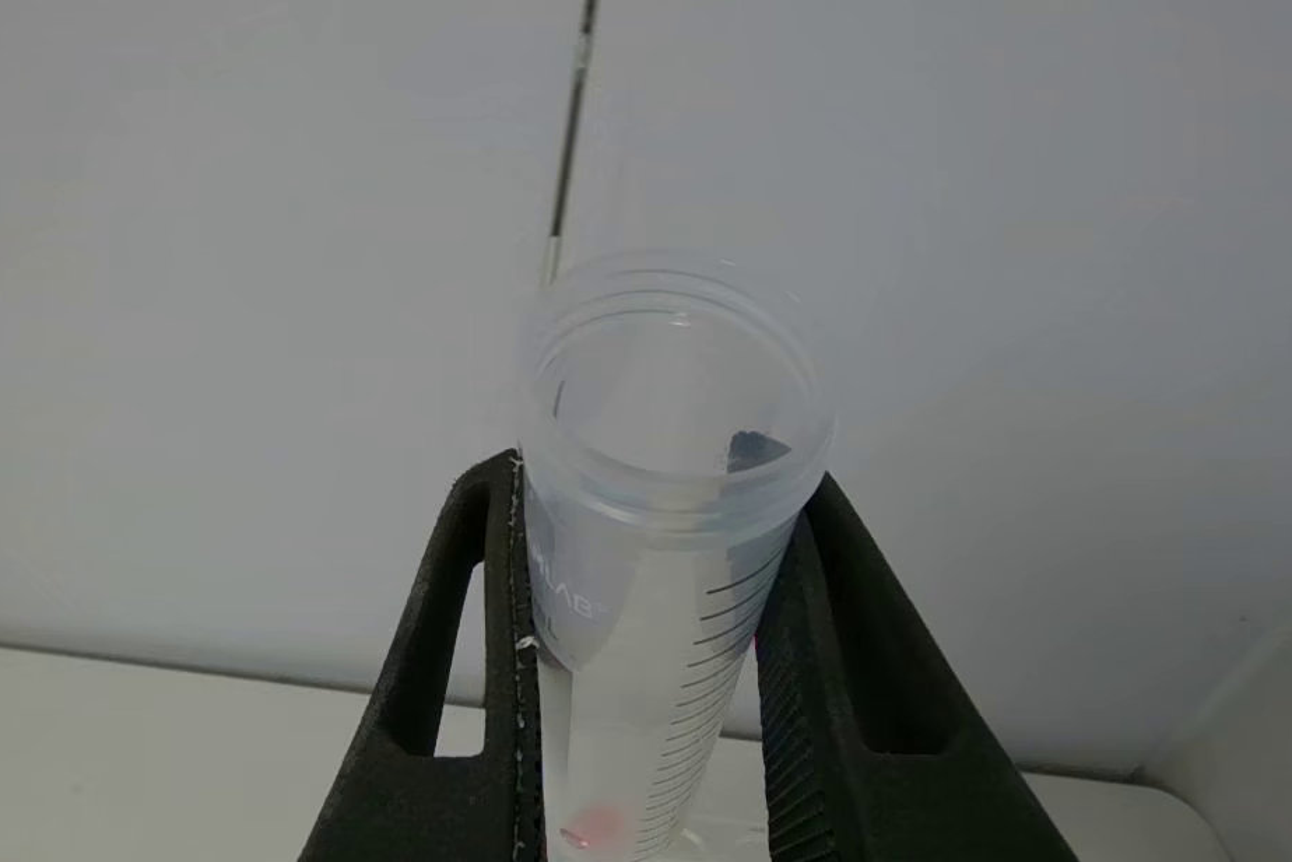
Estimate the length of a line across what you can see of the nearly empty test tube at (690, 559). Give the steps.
True span ≈ 2.2 cm
Edge pixels: (529, 559), (780, 559)
Span in pixels = 780 - 529 = 251 px
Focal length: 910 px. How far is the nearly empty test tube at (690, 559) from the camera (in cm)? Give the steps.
Depth = focal length × true span / span in pixels = 910 × 2.2 / 251 = 8.0 cm
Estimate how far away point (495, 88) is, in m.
0.305
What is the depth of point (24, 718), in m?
0.456
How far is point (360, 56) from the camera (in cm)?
29.9
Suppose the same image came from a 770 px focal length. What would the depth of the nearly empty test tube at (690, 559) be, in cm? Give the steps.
Depth = focal length × true span / span in pixels = 770 × 2.2 / 251 = 6.7 cm
